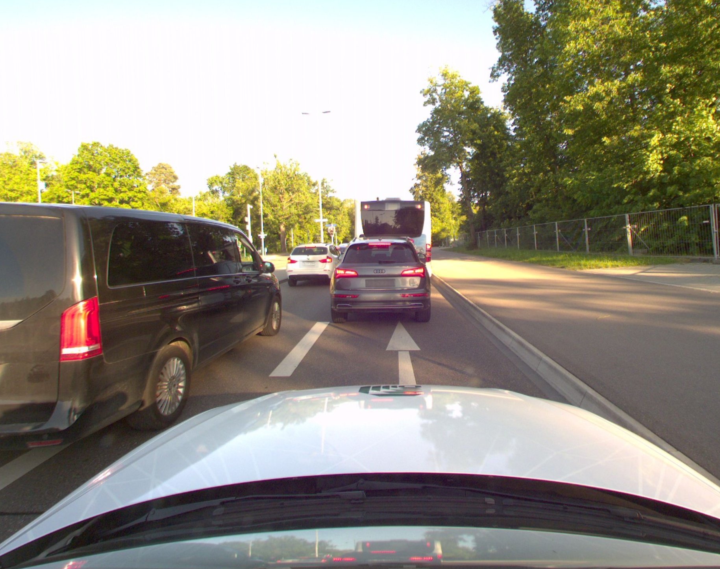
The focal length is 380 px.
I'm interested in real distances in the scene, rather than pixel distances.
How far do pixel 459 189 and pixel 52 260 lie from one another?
4973cm

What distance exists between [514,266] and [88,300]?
1639 cm

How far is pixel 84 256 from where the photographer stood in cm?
257

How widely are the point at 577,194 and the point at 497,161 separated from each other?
19.7m

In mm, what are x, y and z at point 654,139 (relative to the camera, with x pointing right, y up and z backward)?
(12424, 5967, -14654)

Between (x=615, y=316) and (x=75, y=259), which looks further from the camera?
(x=615, y=316)

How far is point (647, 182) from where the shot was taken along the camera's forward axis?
1555 centimetres

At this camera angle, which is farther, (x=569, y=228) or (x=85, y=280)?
(x=569, y=228)

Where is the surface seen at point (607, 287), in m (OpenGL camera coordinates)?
(6.05, -0.06, -8.96)

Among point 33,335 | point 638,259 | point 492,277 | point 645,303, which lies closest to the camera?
point 33,335

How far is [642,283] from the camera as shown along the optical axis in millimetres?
9058

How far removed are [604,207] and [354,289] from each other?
1901 centimetres

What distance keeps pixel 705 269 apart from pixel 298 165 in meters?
65.4

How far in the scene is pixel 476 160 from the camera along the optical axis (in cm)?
3870

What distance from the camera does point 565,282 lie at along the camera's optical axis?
10.4 m

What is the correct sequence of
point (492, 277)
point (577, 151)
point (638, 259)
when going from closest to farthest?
point (492, 277), point (638, 259), point (577, 151)

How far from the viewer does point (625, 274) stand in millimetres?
11142

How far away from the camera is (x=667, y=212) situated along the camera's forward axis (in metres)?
16.8

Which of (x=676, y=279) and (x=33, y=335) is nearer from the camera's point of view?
(x=33, y=335)

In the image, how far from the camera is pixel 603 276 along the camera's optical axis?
433 inches

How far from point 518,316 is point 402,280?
2093 mm

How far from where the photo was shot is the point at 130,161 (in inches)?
2733

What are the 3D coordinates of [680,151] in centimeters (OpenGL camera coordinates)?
(1356, 548, -1469)
